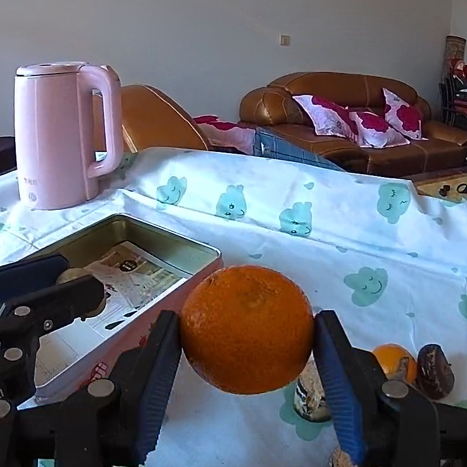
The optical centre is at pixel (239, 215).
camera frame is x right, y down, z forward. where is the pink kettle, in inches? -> -10.8, -3.3, 18.8
